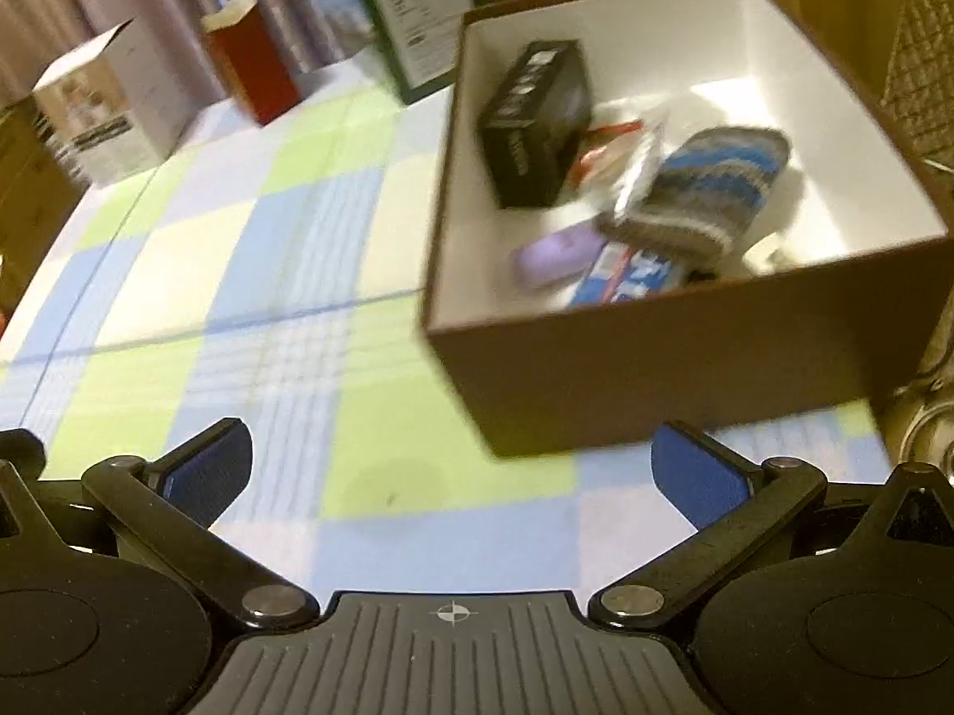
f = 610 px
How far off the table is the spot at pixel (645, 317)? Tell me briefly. Its height is 10.7 centimetres.
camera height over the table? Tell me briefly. It's 29.7 centimetres up.
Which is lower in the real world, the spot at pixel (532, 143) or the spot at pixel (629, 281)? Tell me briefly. The spot at pixel (629, 281) is lower.
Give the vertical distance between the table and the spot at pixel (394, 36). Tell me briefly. Its height is 8.0 centimetres.
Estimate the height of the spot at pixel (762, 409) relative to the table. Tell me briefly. Its height is 1.6 centimetres.
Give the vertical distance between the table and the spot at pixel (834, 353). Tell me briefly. It's 5.7 centimetres up.
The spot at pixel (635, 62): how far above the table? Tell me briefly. Its height is 4.0 centimetres.
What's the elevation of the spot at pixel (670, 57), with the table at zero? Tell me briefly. It's 3.9 centimetres up.
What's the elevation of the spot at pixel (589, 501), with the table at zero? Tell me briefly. Its height is 0.0 centimetres.
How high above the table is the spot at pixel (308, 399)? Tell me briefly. It's 0.0 centimetres up.
